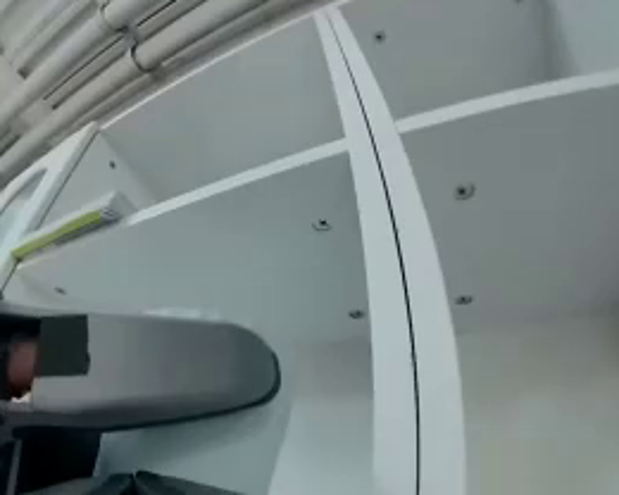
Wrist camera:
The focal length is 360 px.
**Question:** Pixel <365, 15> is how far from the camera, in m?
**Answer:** 0.441 m or so.

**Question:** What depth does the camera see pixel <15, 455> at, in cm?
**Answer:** Roughly 9.6 cm.

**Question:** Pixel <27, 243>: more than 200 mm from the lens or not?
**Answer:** yes

